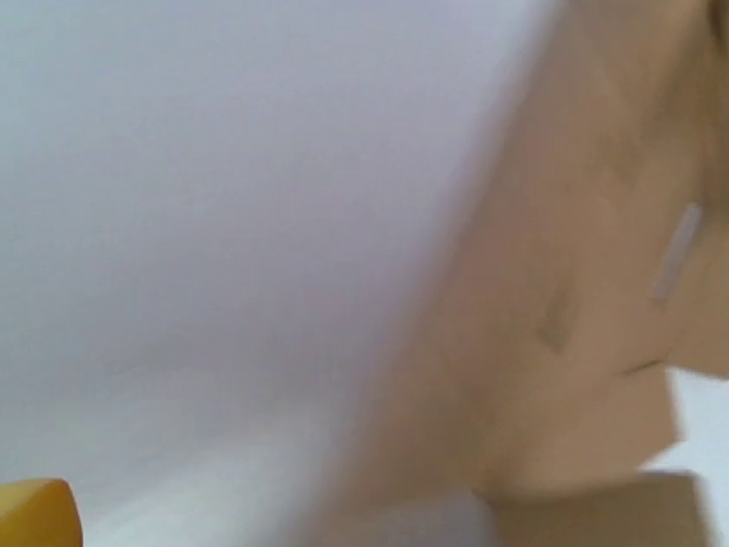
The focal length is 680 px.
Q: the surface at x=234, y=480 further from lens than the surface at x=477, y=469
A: No
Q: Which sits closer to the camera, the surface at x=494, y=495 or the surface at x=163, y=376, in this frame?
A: surface at x=163, y=376
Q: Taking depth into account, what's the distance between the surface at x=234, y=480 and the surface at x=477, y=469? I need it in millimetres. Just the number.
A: 80
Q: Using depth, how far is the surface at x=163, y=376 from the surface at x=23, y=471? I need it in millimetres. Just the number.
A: 37
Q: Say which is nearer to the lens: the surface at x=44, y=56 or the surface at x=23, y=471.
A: surface at x=23, y=471
